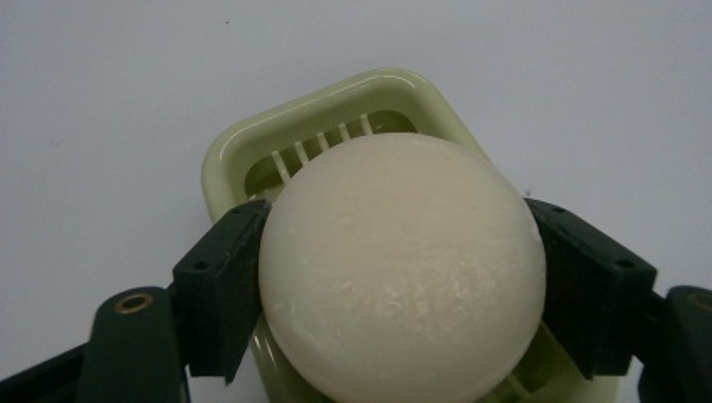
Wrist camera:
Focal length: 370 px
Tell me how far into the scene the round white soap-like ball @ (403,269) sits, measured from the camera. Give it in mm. 70 mm
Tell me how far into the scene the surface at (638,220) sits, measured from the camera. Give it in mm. 135 mm
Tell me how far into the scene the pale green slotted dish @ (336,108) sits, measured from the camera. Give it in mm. 128 mm
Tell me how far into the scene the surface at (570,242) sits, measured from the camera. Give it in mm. 75 mm
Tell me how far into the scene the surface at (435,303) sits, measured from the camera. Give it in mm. 67 mm
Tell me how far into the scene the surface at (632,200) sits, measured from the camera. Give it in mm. 138 mm
